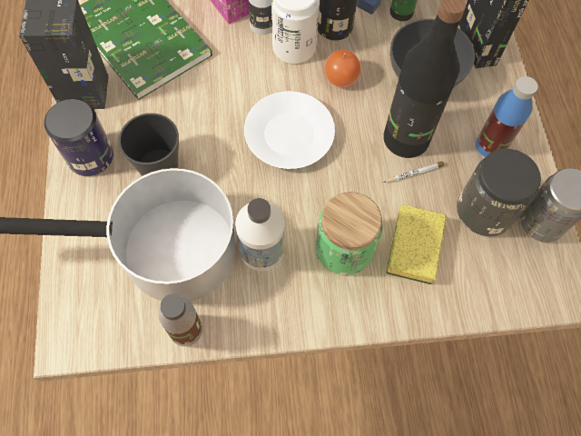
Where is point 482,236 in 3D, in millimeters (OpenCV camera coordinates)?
(291, 28, 943)

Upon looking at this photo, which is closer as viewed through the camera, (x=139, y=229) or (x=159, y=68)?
(x=139, y=229)

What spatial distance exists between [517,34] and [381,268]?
1.688 metres

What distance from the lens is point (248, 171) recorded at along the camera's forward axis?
984mm

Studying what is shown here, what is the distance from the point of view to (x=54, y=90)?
3.206ft

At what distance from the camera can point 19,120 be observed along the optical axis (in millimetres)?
2088

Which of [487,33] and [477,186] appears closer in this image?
[477,186]

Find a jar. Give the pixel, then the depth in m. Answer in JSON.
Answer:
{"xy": [498, 192], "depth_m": 0.839}

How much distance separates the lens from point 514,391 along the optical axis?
1745mm

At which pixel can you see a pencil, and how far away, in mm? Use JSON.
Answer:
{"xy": [416, 172], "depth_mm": 978}

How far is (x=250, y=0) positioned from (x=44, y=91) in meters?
1.352

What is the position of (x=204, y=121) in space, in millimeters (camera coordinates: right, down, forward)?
(-141, -159, 1021)

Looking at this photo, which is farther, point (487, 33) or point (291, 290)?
point (487, 33)

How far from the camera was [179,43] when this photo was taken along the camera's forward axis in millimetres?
1064

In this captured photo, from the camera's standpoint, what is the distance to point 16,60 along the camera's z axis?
219.0cm

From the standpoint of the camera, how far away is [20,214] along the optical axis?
6.384 feet

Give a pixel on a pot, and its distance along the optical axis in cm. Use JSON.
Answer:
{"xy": [159, 232], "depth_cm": 93.4}

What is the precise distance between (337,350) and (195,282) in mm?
226

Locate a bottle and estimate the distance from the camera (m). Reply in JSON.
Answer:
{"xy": [507, 117], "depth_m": 0.899}

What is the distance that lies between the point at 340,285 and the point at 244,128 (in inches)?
11.62

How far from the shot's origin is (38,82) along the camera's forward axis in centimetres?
215.3
